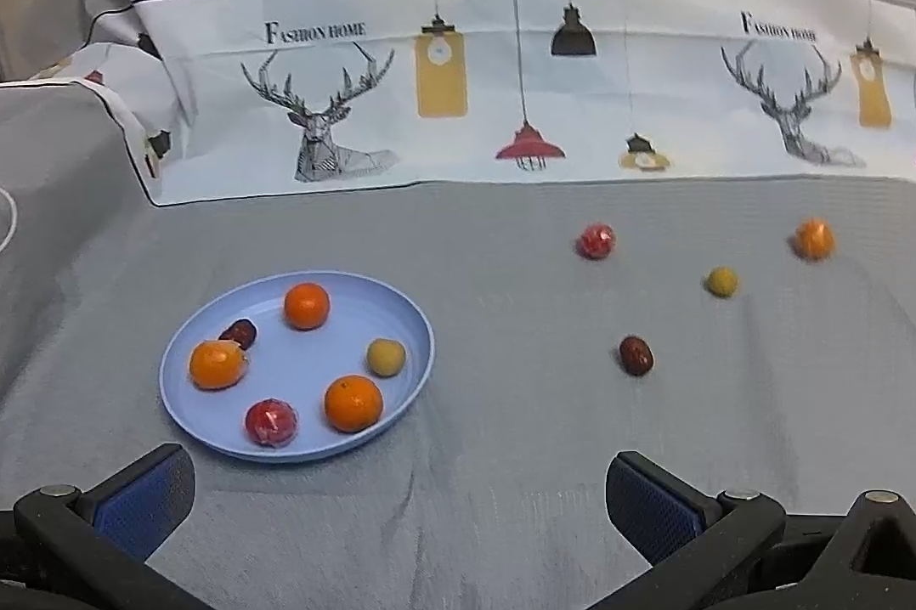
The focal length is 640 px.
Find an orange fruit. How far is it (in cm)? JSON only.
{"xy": [353, 403], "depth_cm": 40.3}
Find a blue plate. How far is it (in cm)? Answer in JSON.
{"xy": [291, 364], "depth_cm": 46.8}
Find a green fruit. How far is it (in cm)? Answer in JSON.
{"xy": [386, 357], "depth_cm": 44.6}
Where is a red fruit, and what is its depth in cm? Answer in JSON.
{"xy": [272, 422], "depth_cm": 39.4}
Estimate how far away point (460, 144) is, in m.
0.737
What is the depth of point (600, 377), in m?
0.436
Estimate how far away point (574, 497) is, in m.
0.356
